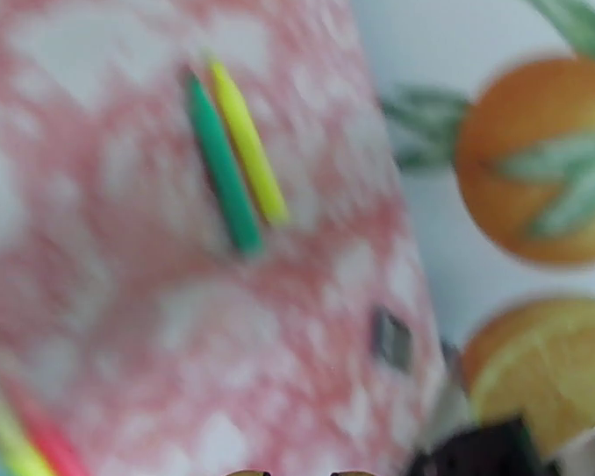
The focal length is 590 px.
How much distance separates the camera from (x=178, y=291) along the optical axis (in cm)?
32.1

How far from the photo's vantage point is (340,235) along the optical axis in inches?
20.01

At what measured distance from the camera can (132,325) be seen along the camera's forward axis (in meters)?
0.29

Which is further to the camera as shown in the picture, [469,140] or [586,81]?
[469,140]

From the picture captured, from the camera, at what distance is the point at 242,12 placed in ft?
1.38

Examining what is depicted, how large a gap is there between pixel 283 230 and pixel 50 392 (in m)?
0.23

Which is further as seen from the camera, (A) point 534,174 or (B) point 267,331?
(A) point 534,174

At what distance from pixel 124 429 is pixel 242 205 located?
15.6cm

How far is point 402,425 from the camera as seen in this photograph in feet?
1.89

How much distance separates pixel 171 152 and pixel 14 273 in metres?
0.13

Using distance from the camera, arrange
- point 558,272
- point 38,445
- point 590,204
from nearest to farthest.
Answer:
point 38,445 → point 590,204 → point 558,272

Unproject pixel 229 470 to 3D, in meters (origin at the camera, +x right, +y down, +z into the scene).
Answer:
(-0.040, 0.138, 0.332)

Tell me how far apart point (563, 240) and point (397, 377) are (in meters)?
0.28

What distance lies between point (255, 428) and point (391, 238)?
0.31 m

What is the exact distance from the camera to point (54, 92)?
0.26 metres

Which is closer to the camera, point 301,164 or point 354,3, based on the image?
point 301,164

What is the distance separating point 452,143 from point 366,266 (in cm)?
23.6

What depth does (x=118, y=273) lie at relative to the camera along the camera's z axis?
283 millimetres

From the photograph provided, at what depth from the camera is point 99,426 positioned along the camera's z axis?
25.6cm

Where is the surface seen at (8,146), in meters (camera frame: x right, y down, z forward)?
(-0.125, -0.038, 0.233)

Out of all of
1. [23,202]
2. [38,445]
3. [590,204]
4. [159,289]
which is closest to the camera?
[38,445]

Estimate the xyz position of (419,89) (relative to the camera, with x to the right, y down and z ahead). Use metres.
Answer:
(0.147, -0.176, 0.689)

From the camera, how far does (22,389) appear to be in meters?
0.22
